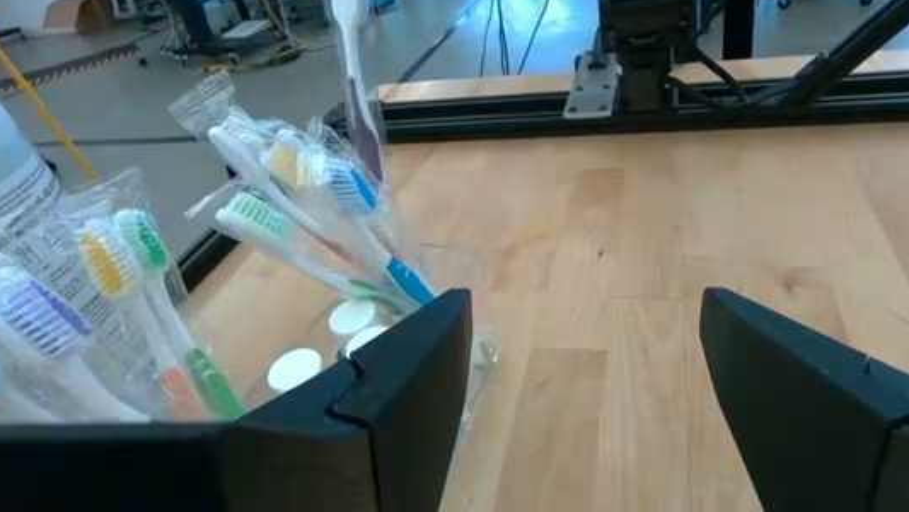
What move in the plane at right angles to the fingers makes the tool tip face the blue-bristled toothbrush near (34, 325) head-on?
[A] left 158 mm, down 32 mm
[B] right 158 mm, up 32 mm
[C] right 158 mm, down 32 mm
[D] left 158 mm, up 32 mm
A
fingers -> the toothbrush handle near (75, 376): lateral, vertical, depth?
[A] right 156 mm, up 54 mm, forward 49 mm
[B] right 156 mm, down 54 mm, forward 49 mm
[C] left 156 mm, up 54 mm, forward 49 mm
[D] left 156 mm, down 54 mm, forward 49 mm
D
How far away from the viewer does the blue-bristled toothbrush near (34, 325) sit?
[A] 339 mm
[B] 234 mm
[C] 162 mm
[D] 112 mm
C
